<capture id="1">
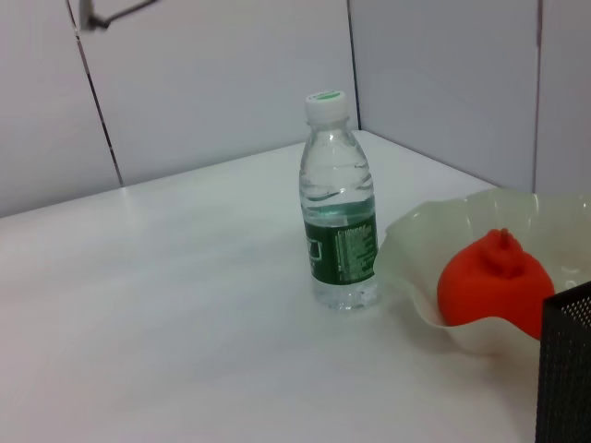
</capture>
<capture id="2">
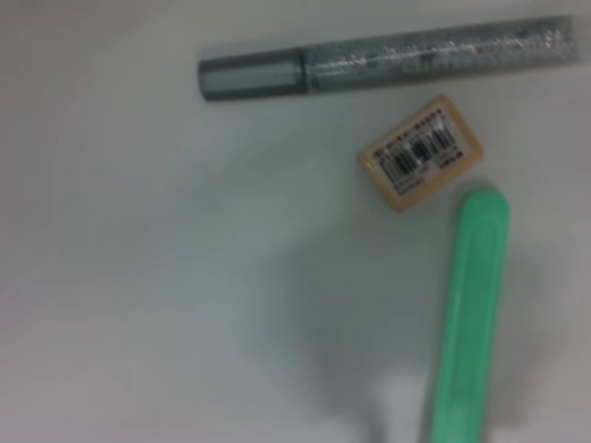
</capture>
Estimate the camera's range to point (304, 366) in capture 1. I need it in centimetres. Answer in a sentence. Along the camera's viewing axis, point (304, 366) in capture 1 is 41.7 cm out.
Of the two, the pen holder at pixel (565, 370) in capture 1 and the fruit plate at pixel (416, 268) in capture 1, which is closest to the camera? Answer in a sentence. Of the pen holder at pixel (565, 370) in capture 1 and the fruit plate at pixel (416, 268) in capture 1, nearest the camera position is the pen holder.
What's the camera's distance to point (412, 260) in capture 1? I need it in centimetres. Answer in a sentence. Point (412, 260) in capture 1 appears at a camera distance of 47.1 cm.
